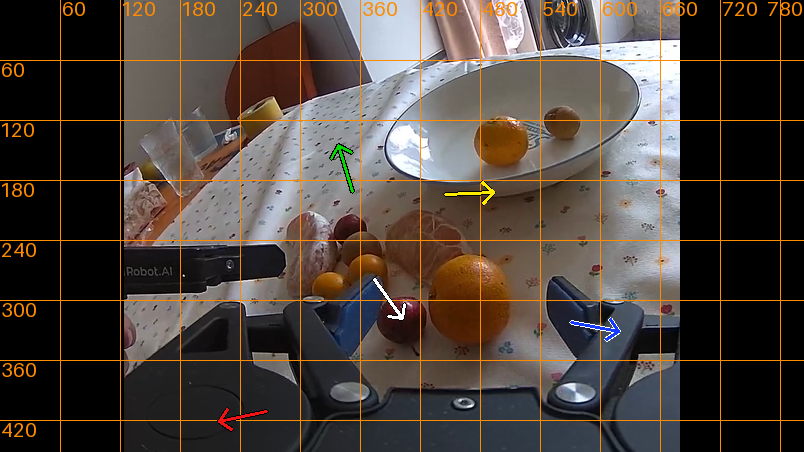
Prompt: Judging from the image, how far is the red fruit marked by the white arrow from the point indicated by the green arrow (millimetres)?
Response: 309 mm

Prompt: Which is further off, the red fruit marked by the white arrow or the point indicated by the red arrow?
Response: the red fruit marked by the white arrow

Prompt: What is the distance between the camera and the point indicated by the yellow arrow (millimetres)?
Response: 231 mm

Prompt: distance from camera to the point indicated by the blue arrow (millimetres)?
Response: 73 mm

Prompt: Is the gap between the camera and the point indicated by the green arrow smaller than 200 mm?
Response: no

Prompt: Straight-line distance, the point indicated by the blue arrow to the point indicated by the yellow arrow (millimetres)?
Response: 165 mm

